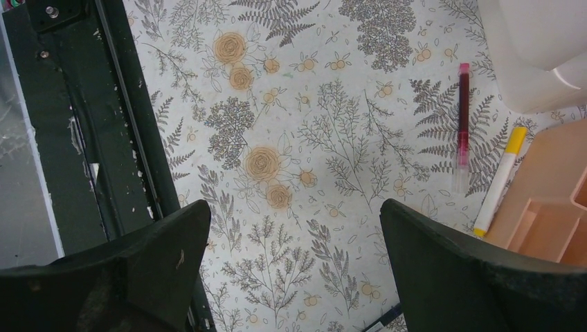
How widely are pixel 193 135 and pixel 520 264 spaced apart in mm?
342

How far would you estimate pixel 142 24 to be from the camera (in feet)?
1.230

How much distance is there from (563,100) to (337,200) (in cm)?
23.5

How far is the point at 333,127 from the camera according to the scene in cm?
33.9

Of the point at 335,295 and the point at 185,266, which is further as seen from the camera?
the point at 335,295

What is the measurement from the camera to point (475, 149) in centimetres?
32.2

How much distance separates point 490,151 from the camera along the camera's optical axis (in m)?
0.319

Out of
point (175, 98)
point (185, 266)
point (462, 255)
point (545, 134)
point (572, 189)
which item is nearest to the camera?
point (462, 255)

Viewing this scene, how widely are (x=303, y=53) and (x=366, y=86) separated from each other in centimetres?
8.3

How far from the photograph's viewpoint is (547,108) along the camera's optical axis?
0.304 meters

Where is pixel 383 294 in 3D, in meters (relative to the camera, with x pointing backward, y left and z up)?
(-0.319, -0.093, -0.134)

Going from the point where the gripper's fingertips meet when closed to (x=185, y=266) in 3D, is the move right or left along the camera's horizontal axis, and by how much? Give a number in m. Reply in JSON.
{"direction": "left", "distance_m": 0.043}

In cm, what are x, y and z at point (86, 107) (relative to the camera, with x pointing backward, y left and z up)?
(-37.3, 26.3, 7.8)

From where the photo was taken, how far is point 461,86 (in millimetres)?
322

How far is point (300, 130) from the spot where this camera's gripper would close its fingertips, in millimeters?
204

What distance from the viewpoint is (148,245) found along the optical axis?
3.47 inches

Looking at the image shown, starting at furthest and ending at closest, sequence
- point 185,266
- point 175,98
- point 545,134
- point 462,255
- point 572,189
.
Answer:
point 175,98 → point 545,134 → point 572,189 → point 185,266 → point 462,255

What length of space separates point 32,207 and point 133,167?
140 millimetres

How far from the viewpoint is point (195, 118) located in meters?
0.357

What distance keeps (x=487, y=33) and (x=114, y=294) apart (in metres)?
0.393

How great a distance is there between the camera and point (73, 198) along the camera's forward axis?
0.362 meters

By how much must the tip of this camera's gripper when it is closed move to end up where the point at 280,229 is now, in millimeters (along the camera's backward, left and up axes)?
(-187, 18, -50)

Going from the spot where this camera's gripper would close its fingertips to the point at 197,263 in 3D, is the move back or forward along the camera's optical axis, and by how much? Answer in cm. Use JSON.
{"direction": "back", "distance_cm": 1.9}

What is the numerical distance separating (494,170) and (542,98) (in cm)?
8.1

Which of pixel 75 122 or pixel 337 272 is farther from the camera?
pixel 75 122

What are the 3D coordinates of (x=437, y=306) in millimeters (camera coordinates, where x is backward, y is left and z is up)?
(-90, -43, -42)

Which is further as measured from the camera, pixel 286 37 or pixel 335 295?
pixel 286 37
